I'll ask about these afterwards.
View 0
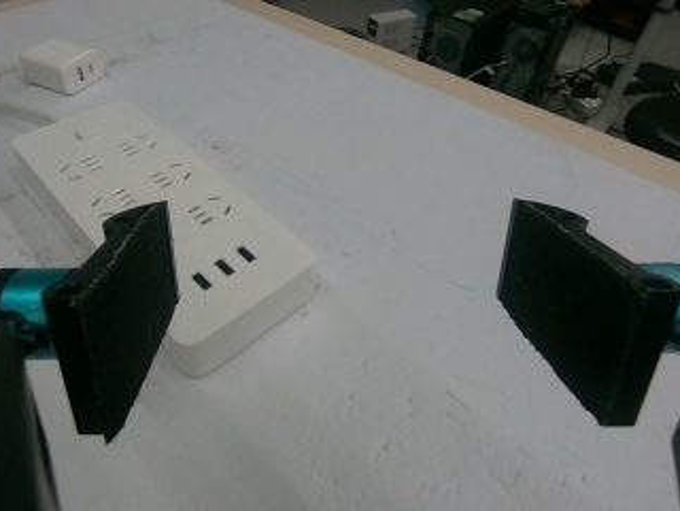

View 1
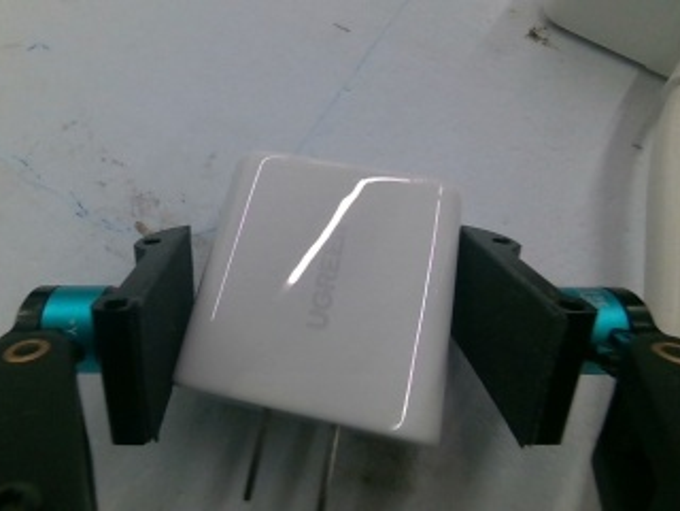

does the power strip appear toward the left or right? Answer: right
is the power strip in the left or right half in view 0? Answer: left
